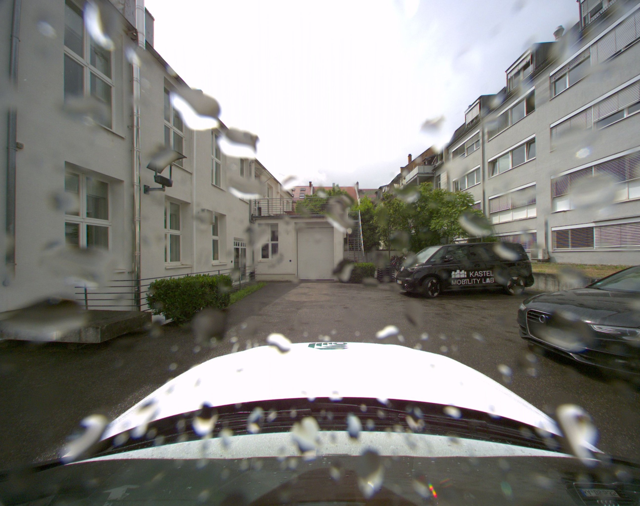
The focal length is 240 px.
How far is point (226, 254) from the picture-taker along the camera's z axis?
1212 cm

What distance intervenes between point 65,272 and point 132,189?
2723 mm

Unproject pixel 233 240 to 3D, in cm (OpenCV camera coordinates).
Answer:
(-489, -59, 1293)

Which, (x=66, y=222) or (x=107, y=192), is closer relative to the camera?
(x=66, y=222)

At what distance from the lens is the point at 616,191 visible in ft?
37.3

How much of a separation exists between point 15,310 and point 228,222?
27.3 ft

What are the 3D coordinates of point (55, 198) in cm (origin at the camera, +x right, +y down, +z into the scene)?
(-559, -109, 497)

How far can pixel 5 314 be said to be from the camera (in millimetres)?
4246

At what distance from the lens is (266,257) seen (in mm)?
18489

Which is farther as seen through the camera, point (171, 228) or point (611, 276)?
point (171, 228)

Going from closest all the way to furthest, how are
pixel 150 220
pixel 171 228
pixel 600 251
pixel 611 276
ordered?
pixel 611 276, pixel 150 220, pixel 171 228, pixel 600 251

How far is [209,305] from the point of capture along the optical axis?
5.45 m

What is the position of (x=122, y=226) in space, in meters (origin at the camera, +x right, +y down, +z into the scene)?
(-5.52, -0.67, 6.54)

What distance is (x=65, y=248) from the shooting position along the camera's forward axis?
5.12 metres

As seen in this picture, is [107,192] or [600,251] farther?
[600,251]

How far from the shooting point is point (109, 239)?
6488mm

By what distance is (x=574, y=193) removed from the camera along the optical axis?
1452 cm

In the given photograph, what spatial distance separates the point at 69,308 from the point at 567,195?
70.1 feet

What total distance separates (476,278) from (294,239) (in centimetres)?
999

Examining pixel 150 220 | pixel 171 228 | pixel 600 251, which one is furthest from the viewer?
pixel 600 251

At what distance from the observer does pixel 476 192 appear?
21269 millimetres

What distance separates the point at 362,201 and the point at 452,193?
9.27 m

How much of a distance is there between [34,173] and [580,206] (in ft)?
69.6
